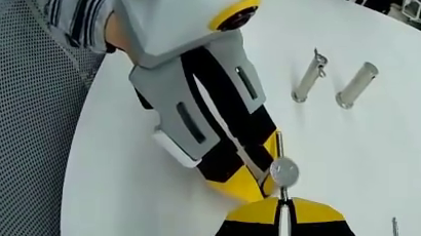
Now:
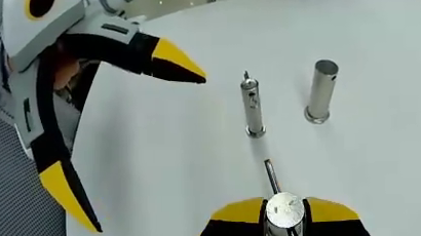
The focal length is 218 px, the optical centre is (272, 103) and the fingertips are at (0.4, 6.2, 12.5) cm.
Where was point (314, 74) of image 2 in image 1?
[359, 70]
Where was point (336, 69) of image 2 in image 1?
[376, 72]
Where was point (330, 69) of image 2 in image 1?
[374, 70]
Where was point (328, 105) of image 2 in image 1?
[357, 96]
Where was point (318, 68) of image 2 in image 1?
[367, 67]
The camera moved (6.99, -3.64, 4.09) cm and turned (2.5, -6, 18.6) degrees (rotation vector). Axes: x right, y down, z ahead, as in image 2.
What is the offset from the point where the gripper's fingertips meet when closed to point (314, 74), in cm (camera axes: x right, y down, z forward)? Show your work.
Same point in image 1: (359, 70)
Lens distortion: too large to triangulate
Estimated depth ~ 18.0 cm
Right of the camera = (x - centre x) * depth / focal length = (314 - 272) * 18.0 / 218 = 3.5 cm
Down from the camera = (y - centre y) * depth / focal length = (74 - 103) * 18.0 / 218 = -2.4 cm
Offset = (right, down, depth) - fingertips = (3.5, -2.4, 18.0) - (0.4, 6.2, 12.5) = (3.1, -8.6, 5.5) cm
Between the fingers? no
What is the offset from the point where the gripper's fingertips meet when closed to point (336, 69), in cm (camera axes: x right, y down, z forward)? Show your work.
Same point in image 1: (376, 72)
Lens distortion: too large to triangulate
Estimated depth ~ 17.0 cm
Right of the camera ~ 5.1 cm
Down from the camera ~ -2.8 cm
Offset = (right, down, depth) - fingertips = (5.1, -2.8, 17.0) - (0.4, 6.2, 12.5) = (4.7, -9.0, 4.5) cm
Between the fingers? no
